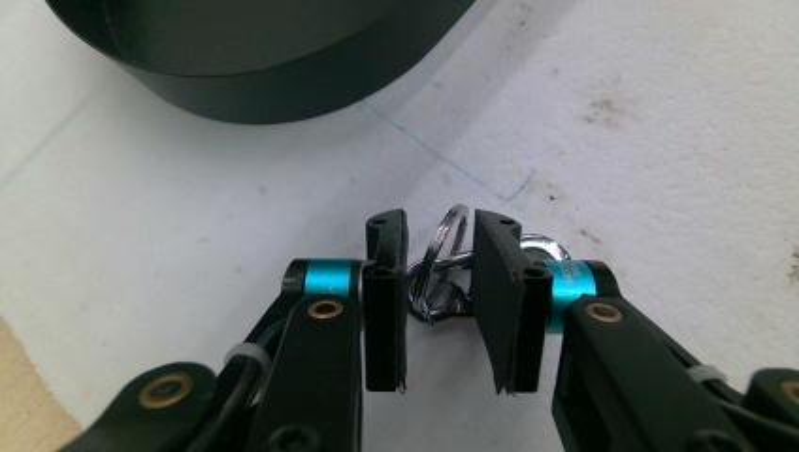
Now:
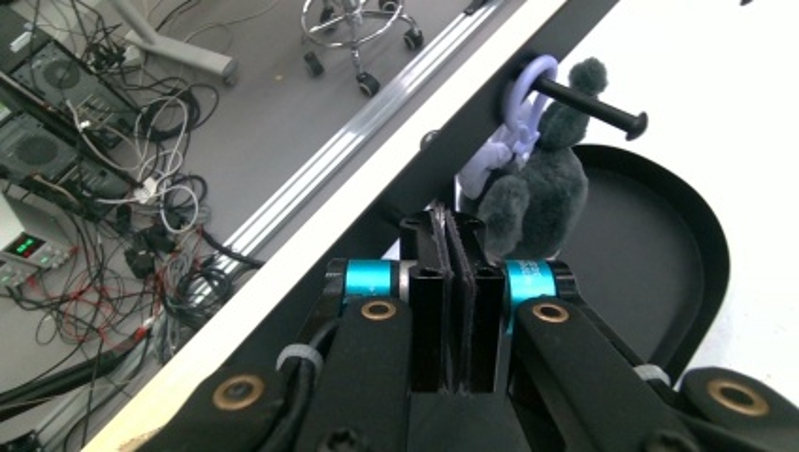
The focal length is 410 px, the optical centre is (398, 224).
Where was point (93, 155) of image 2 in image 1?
out of view
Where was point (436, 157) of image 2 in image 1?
moved
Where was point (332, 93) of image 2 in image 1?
out of view
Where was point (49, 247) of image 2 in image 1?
out of view
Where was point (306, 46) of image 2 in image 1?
out of view
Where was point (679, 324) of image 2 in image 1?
out of view
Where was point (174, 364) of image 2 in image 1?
out of view
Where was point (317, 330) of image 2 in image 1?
on the gripper
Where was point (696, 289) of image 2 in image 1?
out of view
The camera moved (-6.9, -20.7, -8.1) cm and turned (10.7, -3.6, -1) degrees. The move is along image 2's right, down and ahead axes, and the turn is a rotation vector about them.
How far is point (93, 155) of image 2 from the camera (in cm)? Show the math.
Same point in image 1: out of view, so can't triangulate
Depth ≈ 114.3 cm
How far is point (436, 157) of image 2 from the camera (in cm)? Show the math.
Same point in image 1: it moved, so can't triangulate
Depth ≈ 12.6 cm
